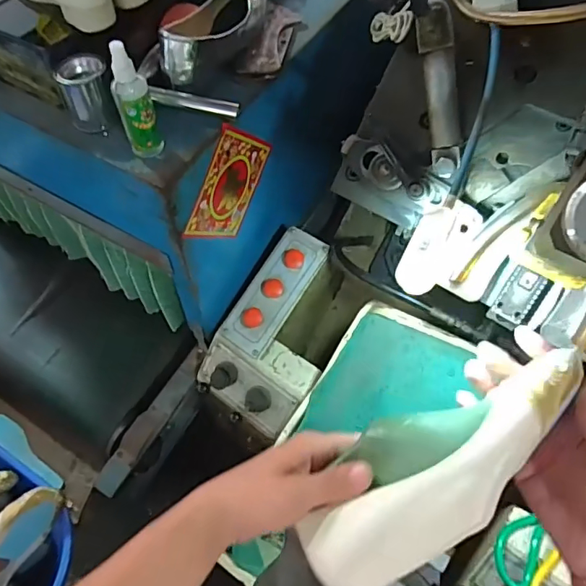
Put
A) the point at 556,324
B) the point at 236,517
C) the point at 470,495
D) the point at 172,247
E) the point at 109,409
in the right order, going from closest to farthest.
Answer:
1. the point at 470,495
2. the point at 236,517
3. the point at 556,324
4. the point at 172,247
5. the point at 109,409

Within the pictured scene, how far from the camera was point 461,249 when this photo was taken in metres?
0.538

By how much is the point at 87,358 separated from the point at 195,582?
2.126 ft

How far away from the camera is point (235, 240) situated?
798 millimetres

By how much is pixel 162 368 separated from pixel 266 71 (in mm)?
598

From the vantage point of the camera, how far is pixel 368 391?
2.487 feet

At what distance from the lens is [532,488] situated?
43.3 cm

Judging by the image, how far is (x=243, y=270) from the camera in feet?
2.918

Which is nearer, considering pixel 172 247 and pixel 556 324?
pixel 556 324

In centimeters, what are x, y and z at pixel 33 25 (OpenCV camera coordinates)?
(-36.0, -37.1, 64.4)

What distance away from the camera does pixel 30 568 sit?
84.0 cm

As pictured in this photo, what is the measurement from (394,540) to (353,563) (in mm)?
35

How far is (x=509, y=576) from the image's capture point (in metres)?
0.702

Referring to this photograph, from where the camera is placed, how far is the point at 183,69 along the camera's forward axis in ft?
1.975

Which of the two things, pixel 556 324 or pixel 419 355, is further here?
pixel 419 355

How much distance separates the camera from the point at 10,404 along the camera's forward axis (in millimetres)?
1001

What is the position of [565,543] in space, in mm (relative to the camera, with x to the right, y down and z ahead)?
(203, 186, 408)

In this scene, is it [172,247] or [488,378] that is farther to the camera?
[172,247]

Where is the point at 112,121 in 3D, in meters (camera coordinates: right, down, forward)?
(-0.227, -0.216, 0.600)

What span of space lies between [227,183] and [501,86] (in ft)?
1.175

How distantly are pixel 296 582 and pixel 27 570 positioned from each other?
0.566m

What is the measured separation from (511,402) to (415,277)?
0.116m

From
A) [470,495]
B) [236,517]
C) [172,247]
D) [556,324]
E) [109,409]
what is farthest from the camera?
[109,409]
